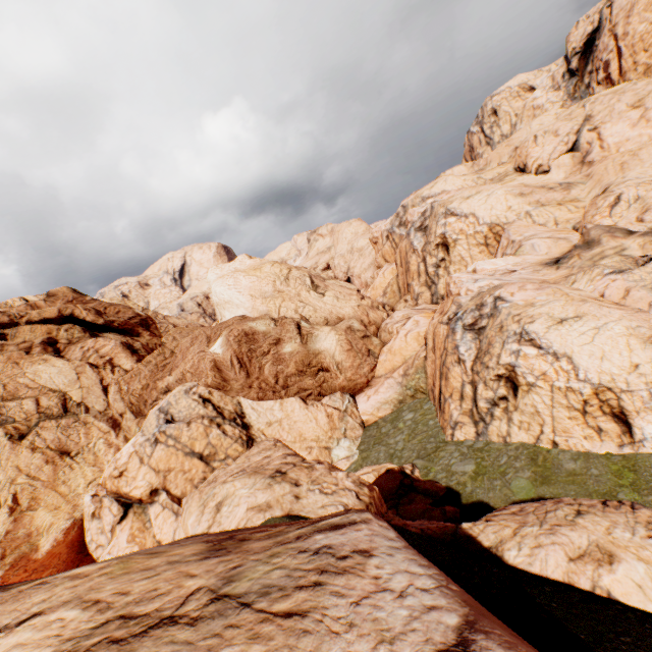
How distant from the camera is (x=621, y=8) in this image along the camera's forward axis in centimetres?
6081

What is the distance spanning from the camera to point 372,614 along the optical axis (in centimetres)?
253

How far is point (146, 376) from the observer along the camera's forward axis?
32031 mm

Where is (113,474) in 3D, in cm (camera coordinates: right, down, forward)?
(-1563, 1091, 2398)

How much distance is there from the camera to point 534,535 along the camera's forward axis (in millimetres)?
5184

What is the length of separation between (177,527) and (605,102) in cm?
6200

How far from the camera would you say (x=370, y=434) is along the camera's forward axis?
27.9m

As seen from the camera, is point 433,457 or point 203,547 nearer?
point 203,547

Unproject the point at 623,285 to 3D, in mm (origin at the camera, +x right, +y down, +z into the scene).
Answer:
(15939, -2152, 17438)

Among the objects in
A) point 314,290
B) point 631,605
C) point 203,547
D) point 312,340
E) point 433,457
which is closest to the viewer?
point 203,547

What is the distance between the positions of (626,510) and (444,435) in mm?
17746

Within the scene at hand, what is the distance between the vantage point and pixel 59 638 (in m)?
2.54

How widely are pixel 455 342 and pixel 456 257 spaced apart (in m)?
21.0

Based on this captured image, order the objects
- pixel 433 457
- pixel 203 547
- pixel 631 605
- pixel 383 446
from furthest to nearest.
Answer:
1. pixel 383 446
2. pixel 433 457
3. pixel 631 605
4. pixel 203 547

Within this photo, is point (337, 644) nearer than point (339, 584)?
Yes

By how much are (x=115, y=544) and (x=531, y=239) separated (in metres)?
40.8

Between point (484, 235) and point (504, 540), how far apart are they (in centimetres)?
3644

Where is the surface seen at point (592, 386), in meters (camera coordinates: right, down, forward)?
(12.20, 2.78, 14.93)

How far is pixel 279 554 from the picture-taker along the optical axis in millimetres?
3182

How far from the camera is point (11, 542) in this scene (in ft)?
71.6

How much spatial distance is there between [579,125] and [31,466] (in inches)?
2617

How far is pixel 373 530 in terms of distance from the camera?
3682 mm
